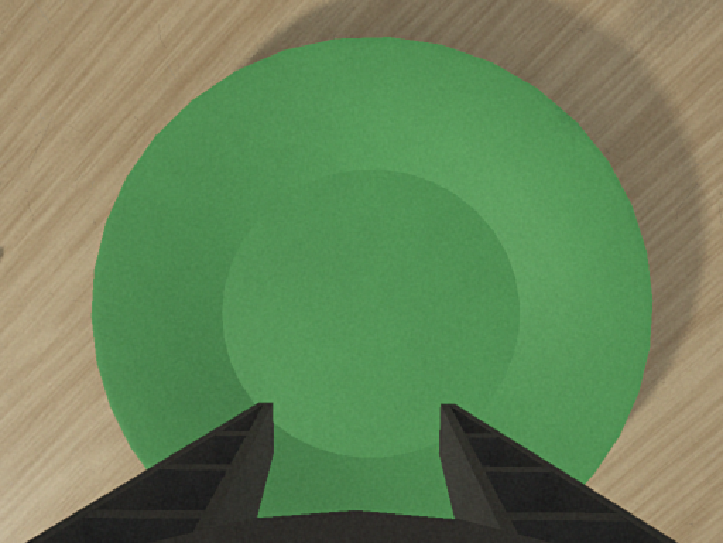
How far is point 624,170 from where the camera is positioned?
23.5 cm

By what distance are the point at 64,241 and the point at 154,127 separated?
0.059m

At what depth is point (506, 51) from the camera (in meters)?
0.226

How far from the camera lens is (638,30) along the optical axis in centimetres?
22.5

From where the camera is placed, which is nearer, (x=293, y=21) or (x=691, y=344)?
(x=293, y=21)

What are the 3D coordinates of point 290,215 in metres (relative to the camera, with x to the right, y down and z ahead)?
(-0.028, -0.022, 0.234)

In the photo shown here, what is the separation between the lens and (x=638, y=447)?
0.256 meters

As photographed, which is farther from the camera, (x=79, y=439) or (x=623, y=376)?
(x=79, y=439)

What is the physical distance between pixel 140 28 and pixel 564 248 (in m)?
0.180

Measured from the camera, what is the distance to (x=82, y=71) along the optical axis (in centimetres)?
22.8

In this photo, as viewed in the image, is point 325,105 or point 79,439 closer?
point 325,105

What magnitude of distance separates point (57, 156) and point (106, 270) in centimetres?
5.3

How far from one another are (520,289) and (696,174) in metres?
0.082

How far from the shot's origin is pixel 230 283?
0.239 metres

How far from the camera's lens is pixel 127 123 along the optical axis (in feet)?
0.761

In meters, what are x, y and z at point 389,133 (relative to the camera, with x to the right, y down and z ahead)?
(0.010, -0.051, 0.223)

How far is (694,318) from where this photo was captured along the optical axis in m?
0.246
